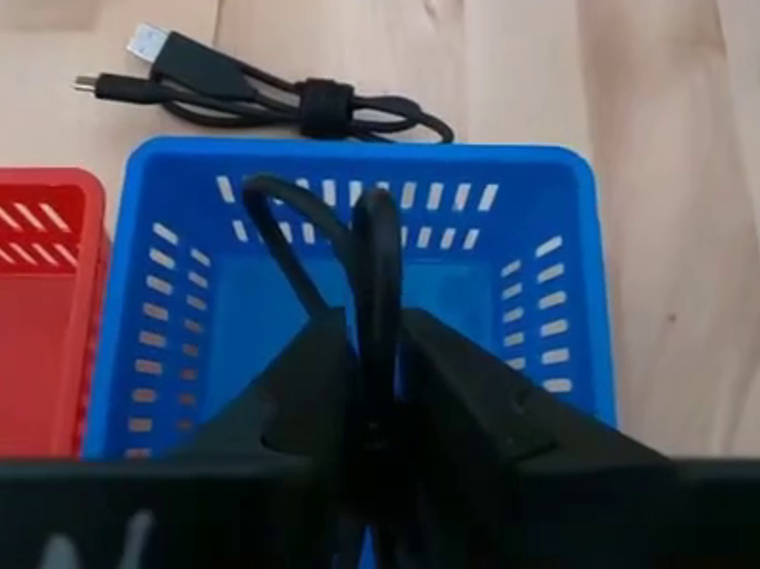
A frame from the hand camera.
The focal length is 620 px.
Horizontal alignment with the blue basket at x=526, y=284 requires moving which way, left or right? right
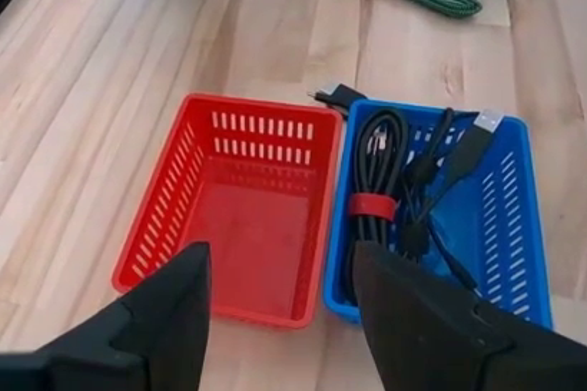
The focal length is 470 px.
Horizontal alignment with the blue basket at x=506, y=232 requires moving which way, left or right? right
